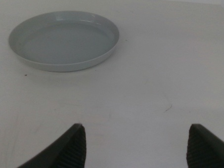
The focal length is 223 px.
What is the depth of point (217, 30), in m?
0.485
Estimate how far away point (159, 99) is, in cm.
31.4
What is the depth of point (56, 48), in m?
0.390
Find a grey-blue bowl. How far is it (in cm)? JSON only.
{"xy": [63, 39], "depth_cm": 41.2}
